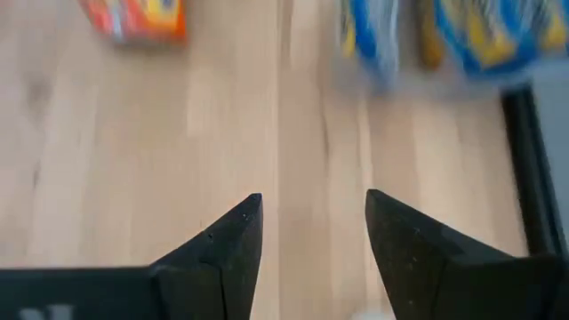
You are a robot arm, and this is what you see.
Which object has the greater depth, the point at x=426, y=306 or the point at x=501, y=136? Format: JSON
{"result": "point at x=501, y=136"}
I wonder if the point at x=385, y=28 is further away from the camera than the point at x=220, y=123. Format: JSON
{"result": false}
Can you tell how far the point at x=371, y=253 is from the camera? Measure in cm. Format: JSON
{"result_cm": 26.6}
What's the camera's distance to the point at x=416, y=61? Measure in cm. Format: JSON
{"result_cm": 30.7}
